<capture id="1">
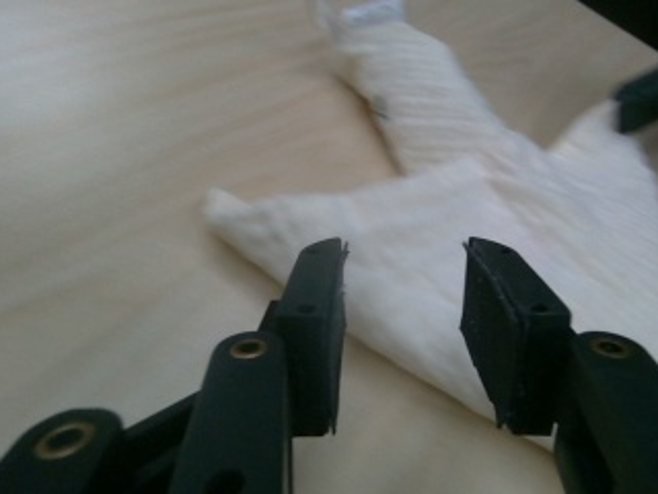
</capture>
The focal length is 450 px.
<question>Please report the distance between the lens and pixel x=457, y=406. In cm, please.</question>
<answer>14.6 centimeters</answer>
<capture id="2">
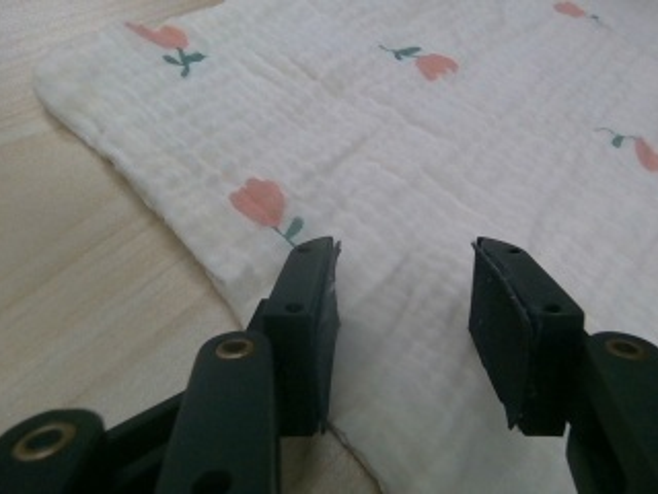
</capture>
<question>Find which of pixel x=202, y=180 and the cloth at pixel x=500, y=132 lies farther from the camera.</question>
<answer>the cloth at pixel x=500, y=132</answer>
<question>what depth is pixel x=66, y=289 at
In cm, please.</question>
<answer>10.8 centimeters</answer>
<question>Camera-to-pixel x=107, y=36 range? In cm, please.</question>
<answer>15.5 centimeters</answer>
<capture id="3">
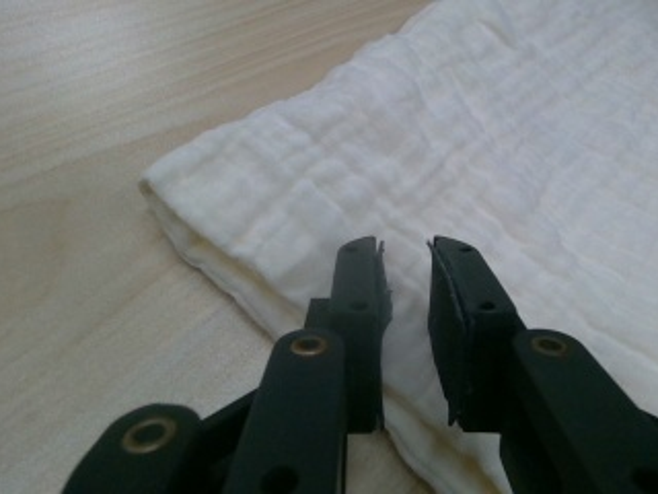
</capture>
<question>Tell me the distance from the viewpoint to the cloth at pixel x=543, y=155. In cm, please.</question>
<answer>15.4 centimeters</answer>
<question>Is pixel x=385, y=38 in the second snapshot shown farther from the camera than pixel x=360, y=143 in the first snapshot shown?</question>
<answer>no</answer>
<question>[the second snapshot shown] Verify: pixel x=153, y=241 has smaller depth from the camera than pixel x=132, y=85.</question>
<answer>yes</answer>
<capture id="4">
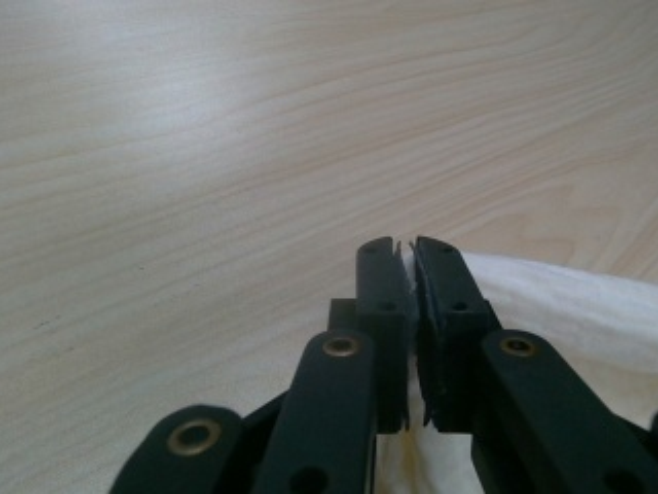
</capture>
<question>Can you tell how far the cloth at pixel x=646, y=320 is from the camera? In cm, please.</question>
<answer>15.5 centimeters</answer>
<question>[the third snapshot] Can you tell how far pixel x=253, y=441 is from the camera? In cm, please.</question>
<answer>5.6 centimeters</answer>
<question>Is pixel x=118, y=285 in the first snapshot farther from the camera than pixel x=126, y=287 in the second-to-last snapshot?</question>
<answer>yes</answer>
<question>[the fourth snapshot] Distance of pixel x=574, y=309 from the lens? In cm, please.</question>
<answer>15.6 centimeters</answer>
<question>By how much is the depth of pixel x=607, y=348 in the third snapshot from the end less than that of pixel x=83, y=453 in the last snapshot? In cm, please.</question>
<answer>4.7 centimeters</answer>
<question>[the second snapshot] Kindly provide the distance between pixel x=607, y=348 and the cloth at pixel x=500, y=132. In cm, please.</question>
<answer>10.9 centimeters</answer>
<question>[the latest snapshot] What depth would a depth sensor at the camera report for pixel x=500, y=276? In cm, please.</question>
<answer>16.0 centimeters</answer>
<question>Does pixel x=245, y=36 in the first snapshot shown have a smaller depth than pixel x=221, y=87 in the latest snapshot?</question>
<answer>no</answer>
